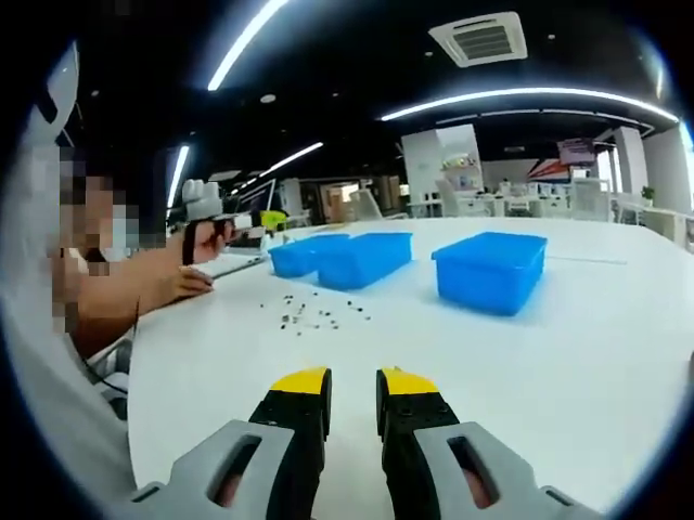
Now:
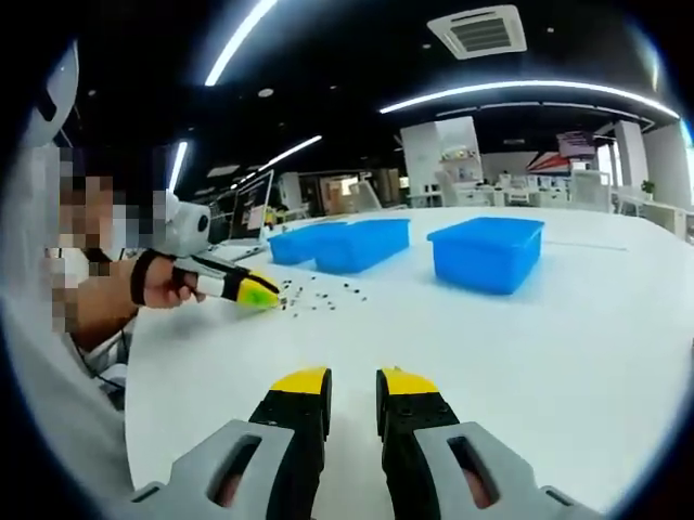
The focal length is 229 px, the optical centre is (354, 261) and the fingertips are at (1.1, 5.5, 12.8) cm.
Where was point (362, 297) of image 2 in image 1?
[366, 316]
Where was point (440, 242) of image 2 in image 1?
[444, 260]
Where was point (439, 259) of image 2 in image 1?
[443, 278]
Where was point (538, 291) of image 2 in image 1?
[541, 311]
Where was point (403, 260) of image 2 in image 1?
[406, 275]
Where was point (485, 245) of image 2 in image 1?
[489, 264]
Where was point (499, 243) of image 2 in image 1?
[503, 261]
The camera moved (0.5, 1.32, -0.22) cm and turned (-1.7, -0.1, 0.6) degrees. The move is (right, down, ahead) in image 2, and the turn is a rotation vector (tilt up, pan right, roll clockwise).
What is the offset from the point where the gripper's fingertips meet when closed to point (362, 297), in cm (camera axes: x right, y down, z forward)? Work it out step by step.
Match in image 1: (366, 316)
Lens distortion: too large to triangulate
Estimated depth ≈ 26.2 cm
Right of the camera = (x − centre x) × depth / focal length = (362 − 354) × 26.2 / 229 = 0.9 cm
Down from the camera = (y − centre y) × depth / focal length = (297 − 261) × 26.2 / 229 = 4.1 cm
Offset = (right, down, depth) − fingertips = (0.9, 4.1, 26.2) − (1.1, 5.5, 12.8) = (-0.2, -1.4, 13.4) cm
If I closed now, would that point be between the fingertips? no
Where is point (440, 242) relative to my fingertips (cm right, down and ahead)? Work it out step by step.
Match in image 1: (444, 260)
Lens distortion: too large to triangulate
Estimated depth ≈ 25.2 cm
Right of the camera ≈ 10.0 cm
Down from the camera ≈ -2.2 cm
Offset = (right, down, depth) − fingertips = (10.0, -2.2, 25.2) − (1.1, 5.5, 12.8) = (8.9, -7.7, 12.4) cm
If I closed now, would that point be between the fingertips? no
